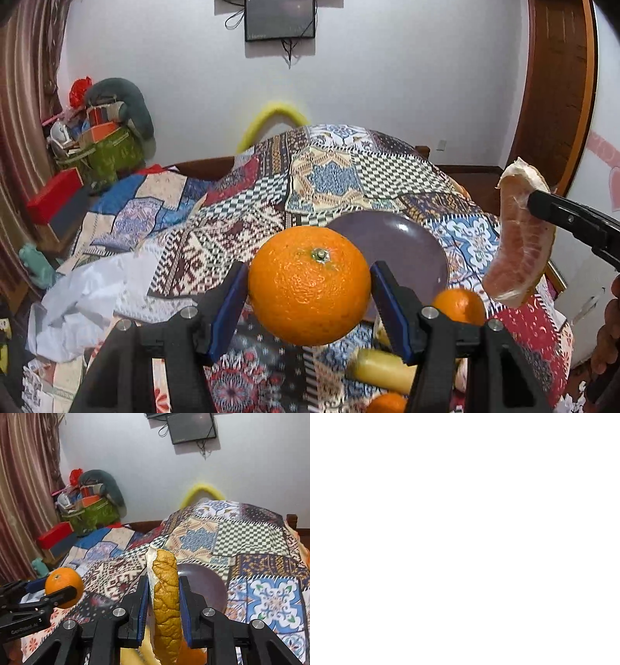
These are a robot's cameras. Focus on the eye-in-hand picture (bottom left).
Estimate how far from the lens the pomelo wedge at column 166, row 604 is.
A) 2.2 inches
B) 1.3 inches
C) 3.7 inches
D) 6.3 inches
C

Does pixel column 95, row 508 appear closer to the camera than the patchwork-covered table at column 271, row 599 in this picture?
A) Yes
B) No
B

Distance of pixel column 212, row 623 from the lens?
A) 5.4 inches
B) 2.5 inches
B

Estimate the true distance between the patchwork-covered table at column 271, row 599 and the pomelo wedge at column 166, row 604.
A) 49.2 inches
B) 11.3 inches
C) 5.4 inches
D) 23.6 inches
B

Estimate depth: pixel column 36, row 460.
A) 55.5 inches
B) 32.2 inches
A

